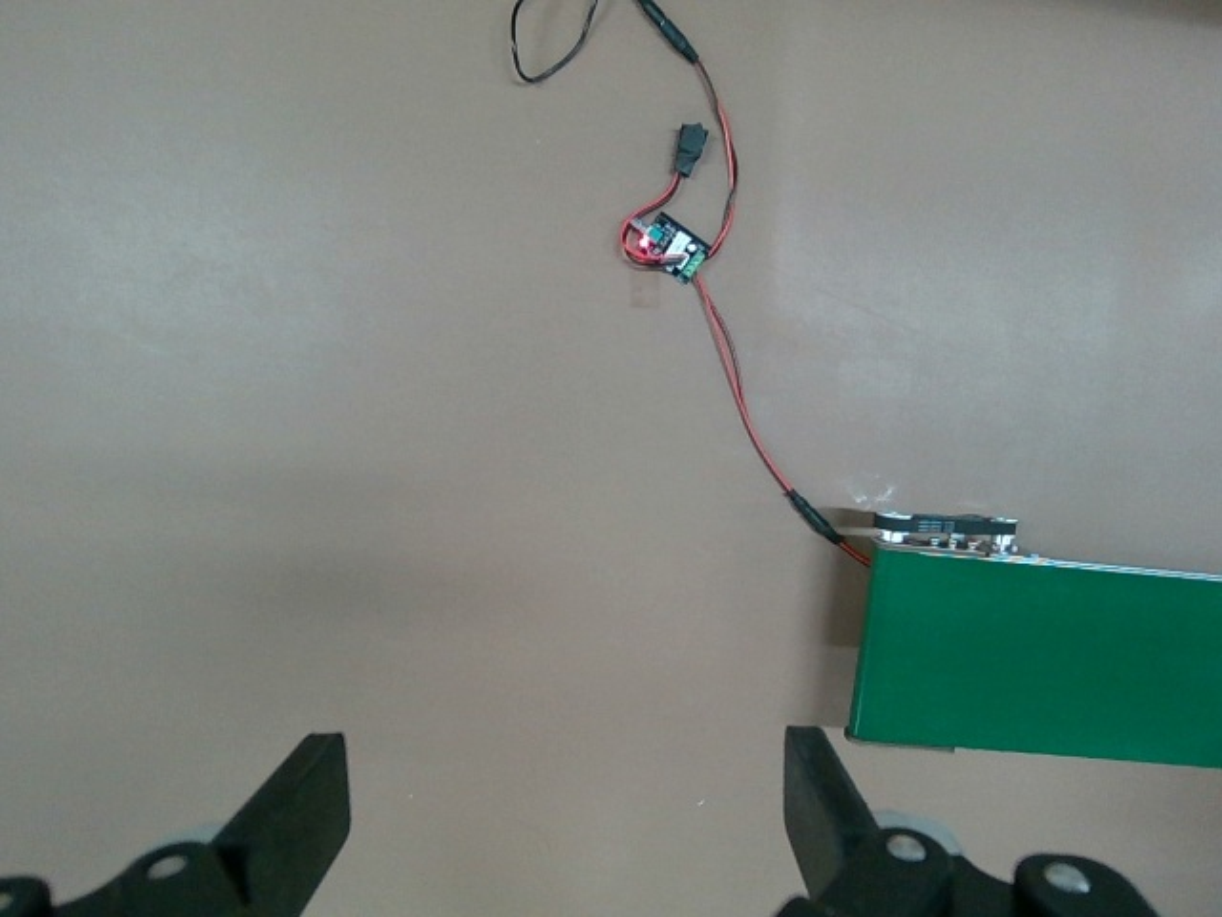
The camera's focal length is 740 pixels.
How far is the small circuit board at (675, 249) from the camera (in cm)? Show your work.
Actual size ≈ 4.9 cm
Opposite edges: (648, 227), (697, 266)
Size in pixels = sqrt((697 - 648)^2 + (266 - 227)^2) = 63 px
Depth = focal length * actual size / size in pixels = 740 * 4.9 / 63 = 57.6 cm
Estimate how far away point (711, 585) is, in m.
0.618
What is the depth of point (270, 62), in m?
0.564
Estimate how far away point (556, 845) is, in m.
0.642
